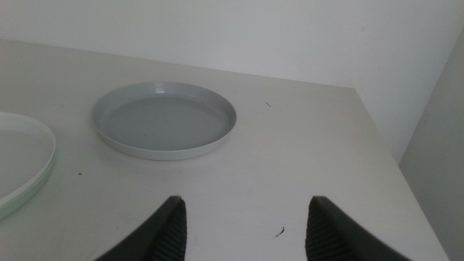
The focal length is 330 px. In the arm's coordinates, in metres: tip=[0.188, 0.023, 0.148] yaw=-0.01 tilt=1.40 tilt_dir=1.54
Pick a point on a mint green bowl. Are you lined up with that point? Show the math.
Mint green bowl: at (32, 190)
Where the gripper would land, going straight down: below the image
Gap right in the image ≈ -0.181 m
Gap up in the image ≈ 0.150 m
Image right, in the arm's axes = (cos(yaw), sin(yaw)) = (cos(-0.01), sin(-0.01)) = (1.000, -0.010)
Image up, in the arm's axes = (-sin(yaw), cos(yaw)) = (0.010, 1.000)
Move = gap right · image right + gap up · image up = -0.181 · (1.000, -0.010) + 0.150 · (0.010, 1.000) = (-0.179, 0.152) m
Goal = tip + move = (0.188, 0.023) + (-0.179, 0.152) = (0.009, 0.175) m
Length of the move = √((-0.179)² + 0.152²) = 0.235 m
Lined up (within 0.02 m)? 0.235 ≥ 0.02, so no
